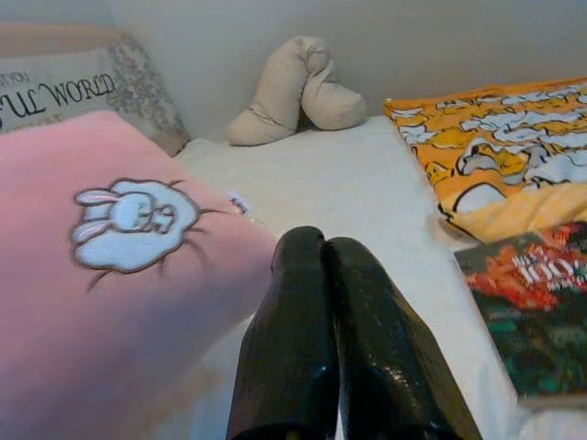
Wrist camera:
Query: Guess how far the pillow near (109,275) is from the lens.
[1] 21.7 centimetres
[2] 15.2 centimetres
[3] 7.5 centimetres
[4] 10.7 centimetres
Result: [1]
Query: How much is the distance from pixel (277,81) to the pillow near (109,275)?
[1] 333.9 centimetres
[2] 228.7 centimetres
[3] 156.7 centimetres
[4] 107.4 centimetres
Result: [4]
Query: Depth estimate for pixel (356,203), please.
[1] 26.0 centimetres
[2] 41.6 centimetres
[3] 66.5 centimetres
Result: [3]
Query: I need the actual distance from pixel (71,162) to pixel (254,137), not the on-screen one.
[1] 96.5 centimetres
[2] 191.1 centimetres
Result: [1]
Query: Is it the case that pixel (204,309) is closer to the camera than pixel (277,81)?
[1] Yes
[2] No
Result: [1]
Query: What depth would a depth sensor at the camera report for pixel (561,263)?
[1] 36.5 centimetres
[2] 76.7 centimetres
[3] 161.1 centimetres
Result: [1]
